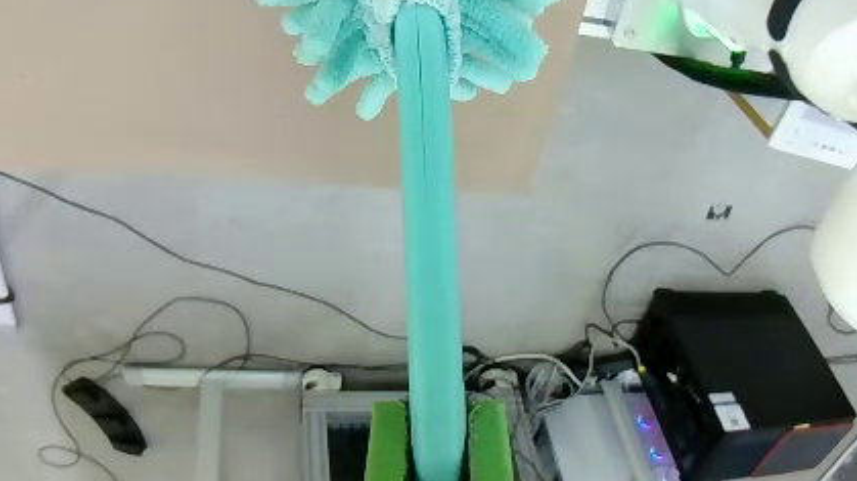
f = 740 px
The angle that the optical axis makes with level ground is 48 deg.
